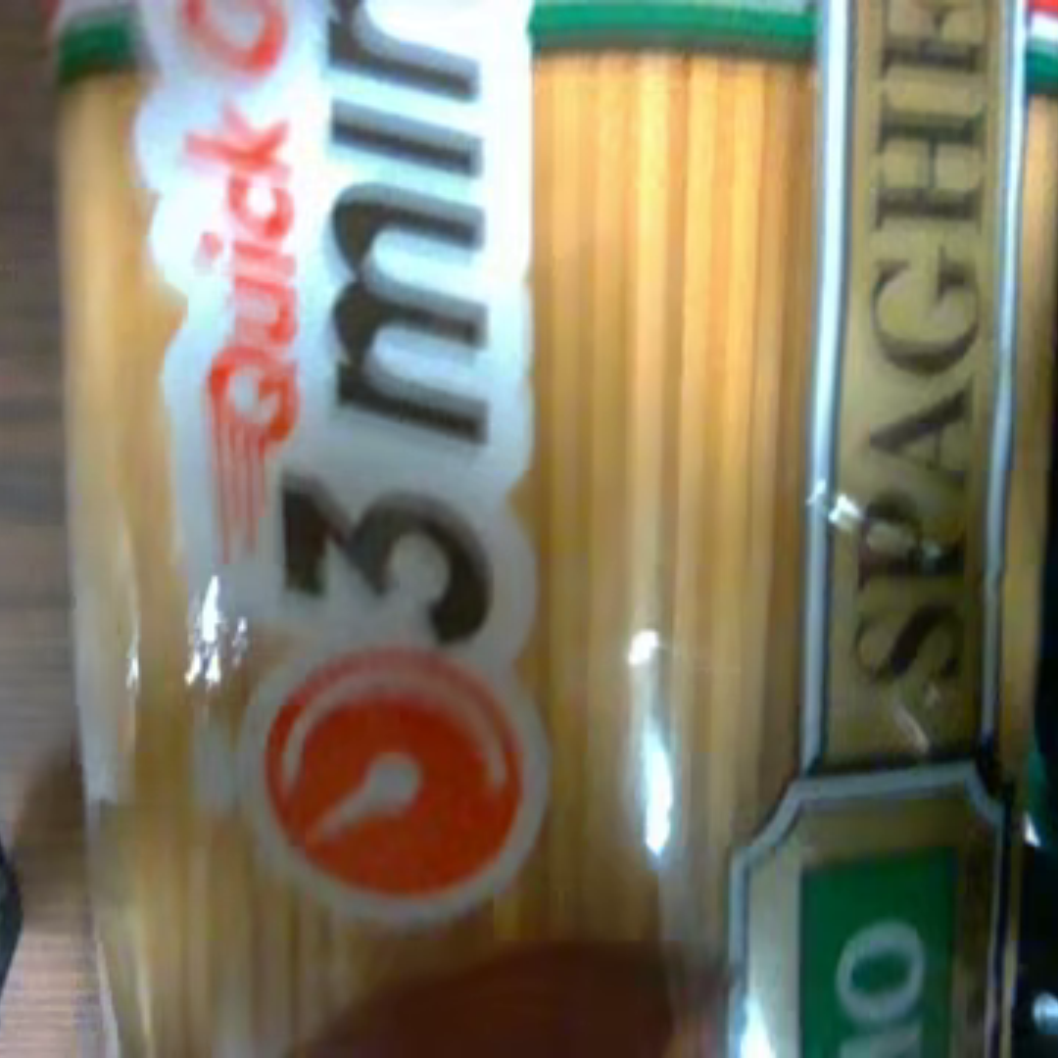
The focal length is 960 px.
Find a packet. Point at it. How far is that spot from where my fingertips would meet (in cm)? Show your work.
Where the fingertips would meet: pixel (483, 877), depth ≈ 9.5 cm
Packet: pixel (562, 342), depth ≈ 6.1 cm
Ahead = object depth - fingertip depth = 6.1 - 9.5 = -3.4 cm
Right of the fingertips ≈ 0.5 cm
Down from the fingertips ≈ -4.7 cm
Distance = sqrt(ahead^2 + right^2 + down^2) = sqrt((-3.4)^2 + 0.5^2 + (-4.7)^2) = 5.8 cm
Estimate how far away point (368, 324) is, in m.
0.060
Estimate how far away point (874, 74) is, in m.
0.062
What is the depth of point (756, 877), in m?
0.067
